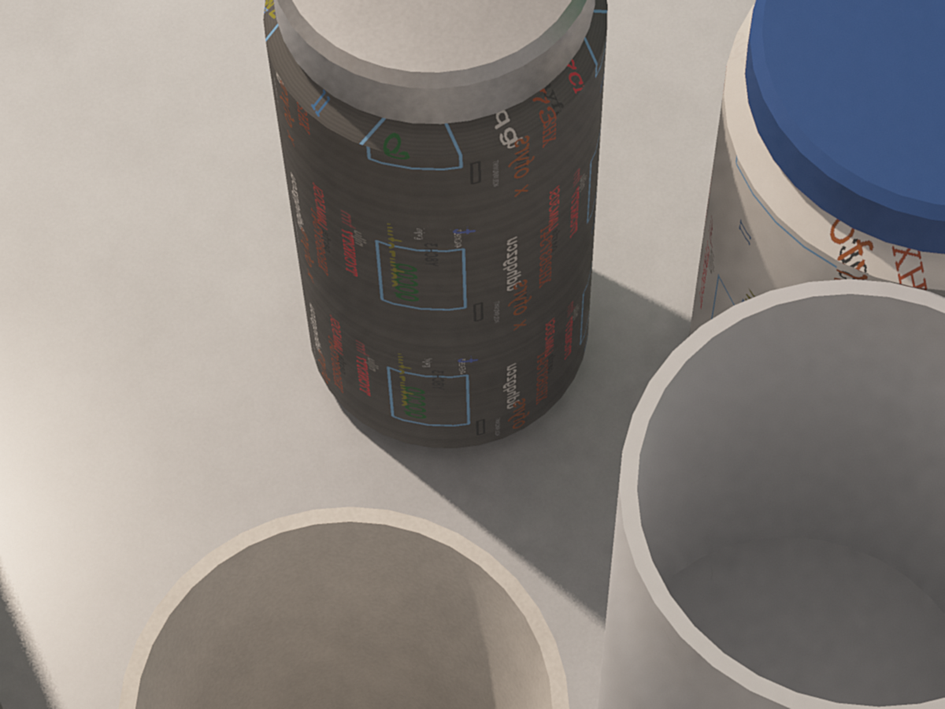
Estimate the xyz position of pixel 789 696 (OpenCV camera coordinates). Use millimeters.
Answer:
(52, 56, 399)

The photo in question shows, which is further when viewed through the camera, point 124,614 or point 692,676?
point 124,614

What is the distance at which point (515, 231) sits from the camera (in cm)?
46.3

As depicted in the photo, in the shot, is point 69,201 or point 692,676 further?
point 69,201

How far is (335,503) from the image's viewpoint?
53.9 cm

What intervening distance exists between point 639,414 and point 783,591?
0.114 m

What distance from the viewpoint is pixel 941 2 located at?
17.35 inches

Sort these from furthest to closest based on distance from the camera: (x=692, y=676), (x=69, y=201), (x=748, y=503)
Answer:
1. (x=69, y=201)
2. (x=748, y=503)
3. (x=692, y=676)

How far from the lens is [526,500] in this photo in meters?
0.539

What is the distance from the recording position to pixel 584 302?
0.523m

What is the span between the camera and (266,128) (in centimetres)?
58.6

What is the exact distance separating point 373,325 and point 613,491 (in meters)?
0.077

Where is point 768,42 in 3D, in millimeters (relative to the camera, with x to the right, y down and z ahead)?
(53, -56, 437)

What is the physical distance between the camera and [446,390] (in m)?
0.514

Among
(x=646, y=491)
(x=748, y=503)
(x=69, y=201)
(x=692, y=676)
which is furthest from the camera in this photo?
(x=69, y=201)

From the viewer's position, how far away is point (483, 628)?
461mm

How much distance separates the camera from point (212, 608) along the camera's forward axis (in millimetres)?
455

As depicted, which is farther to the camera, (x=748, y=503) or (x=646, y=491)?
(x=748, y=503)

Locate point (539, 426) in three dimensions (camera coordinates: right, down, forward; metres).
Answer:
(0.015, 0.016, 0.548)

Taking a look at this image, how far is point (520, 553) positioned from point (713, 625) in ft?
0.150

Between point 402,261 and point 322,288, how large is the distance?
0.121 feet
